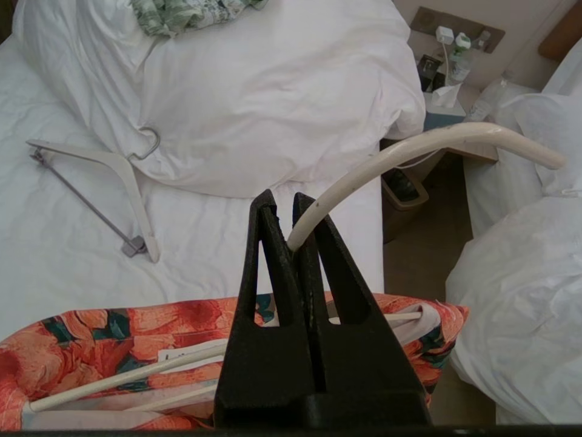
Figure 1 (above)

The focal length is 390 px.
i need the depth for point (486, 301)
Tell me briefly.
1102 mm from the camera.

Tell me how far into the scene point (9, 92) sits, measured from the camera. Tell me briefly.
996 mm or so.

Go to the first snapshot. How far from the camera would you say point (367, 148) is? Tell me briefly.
Approximately 1027 mm.

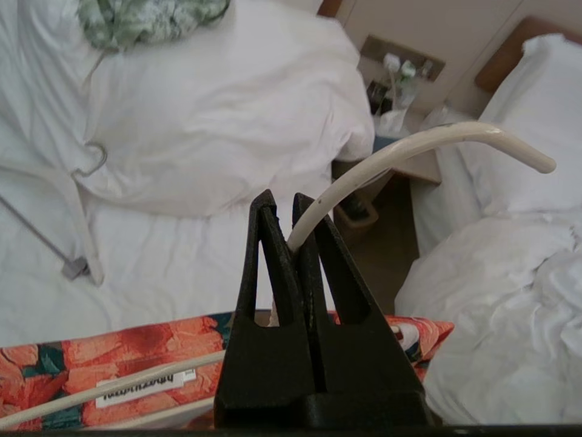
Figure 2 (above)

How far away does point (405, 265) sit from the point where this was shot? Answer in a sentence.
I'd say 1747 mm.

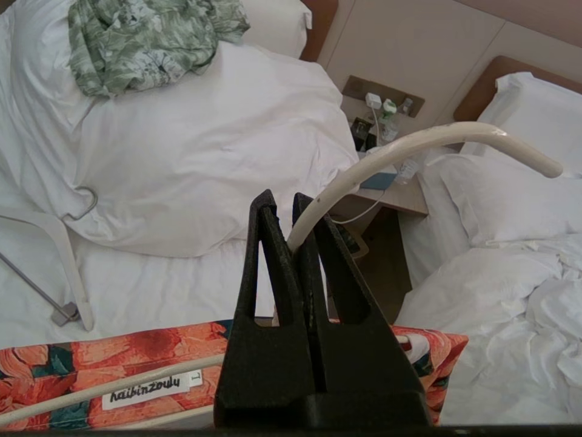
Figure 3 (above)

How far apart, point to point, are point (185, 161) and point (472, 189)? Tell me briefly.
Approximately 1009 mm.

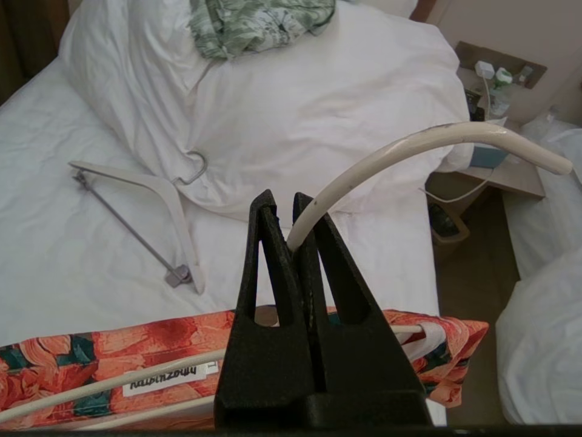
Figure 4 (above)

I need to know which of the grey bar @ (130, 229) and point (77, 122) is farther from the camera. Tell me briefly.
Looks like point (77, 122).

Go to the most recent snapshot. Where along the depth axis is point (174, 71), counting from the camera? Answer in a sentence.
I'd say 815 mm.

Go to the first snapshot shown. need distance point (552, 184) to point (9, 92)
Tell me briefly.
Straight line: 1559 mm.

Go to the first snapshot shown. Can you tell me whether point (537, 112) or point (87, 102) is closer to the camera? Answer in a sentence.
Point (87, 102) sits closer.

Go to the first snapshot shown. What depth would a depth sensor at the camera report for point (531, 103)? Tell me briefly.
Approximately 1347 mm.

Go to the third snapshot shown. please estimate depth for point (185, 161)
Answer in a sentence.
Point (185, 161) sits about 841 mm away.

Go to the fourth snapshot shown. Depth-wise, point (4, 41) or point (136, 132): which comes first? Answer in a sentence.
I'd say point (136, 132).

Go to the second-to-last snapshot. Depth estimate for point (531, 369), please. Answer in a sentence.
It's roughly 969 mm from the lens.

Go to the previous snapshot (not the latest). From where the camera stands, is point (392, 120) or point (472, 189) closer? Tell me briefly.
Should be point (472, 189).

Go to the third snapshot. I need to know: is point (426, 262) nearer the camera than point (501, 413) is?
No.

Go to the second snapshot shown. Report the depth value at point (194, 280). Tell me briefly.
Depth: 849 mm.

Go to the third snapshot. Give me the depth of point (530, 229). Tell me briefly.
Roughly 1282 mm.

